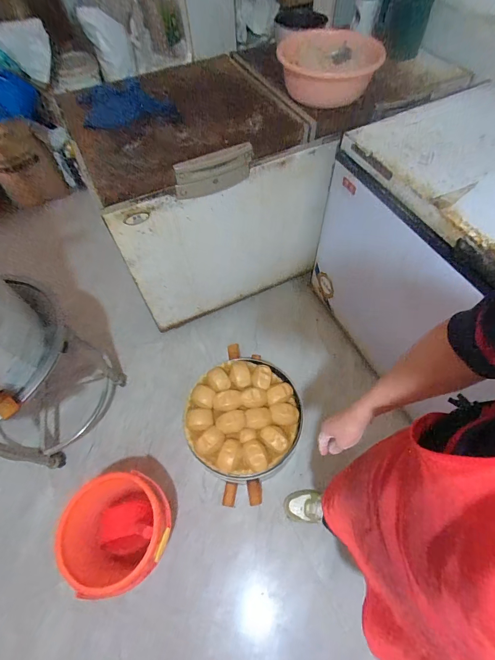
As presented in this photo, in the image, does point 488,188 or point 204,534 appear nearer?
point 488,188

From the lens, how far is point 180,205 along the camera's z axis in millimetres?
1081

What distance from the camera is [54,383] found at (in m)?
1.440

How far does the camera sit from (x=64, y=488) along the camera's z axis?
133.1 centimetres

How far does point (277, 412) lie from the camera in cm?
121.4

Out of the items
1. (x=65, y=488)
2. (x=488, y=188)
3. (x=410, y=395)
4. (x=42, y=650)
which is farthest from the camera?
(x=65, y=488)

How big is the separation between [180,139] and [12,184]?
1446 mm

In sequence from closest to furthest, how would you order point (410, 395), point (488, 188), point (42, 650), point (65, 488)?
point (410, 395) < point (488, 188) < point (42, 650) < point (65, 488)

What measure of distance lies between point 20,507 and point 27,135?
190.3 centimetres

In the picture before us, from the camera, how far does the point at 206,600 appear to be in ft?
3.675

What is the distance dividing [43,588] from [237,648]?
76.6cm

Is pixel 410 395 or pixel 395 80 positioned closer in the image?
pixel 410 395

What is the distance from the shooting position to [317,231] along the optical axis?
1455mm

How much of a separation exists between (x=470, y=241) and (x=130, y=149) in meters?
0.949

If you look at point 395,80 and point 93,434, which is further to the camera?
point 93,434

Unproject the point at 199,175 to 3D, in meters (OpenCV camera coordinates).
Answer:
(-0.147, -0.476, 1.013)

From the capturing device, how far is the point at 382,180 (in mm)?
1003

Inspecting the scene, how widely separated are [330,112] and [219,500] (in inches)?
55.42

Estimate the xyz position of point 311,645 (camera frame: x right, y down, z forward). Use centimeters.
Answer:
(20.7, 102.1, 106.1)

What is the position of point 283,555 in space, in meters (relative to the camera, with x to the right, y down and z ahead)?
(0.130, 0.816, 1.189)

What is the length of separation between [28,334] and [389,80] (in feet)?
4.579

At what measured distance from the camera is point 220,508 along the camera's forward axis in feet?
4.110

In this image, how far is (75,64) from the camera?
2.124m
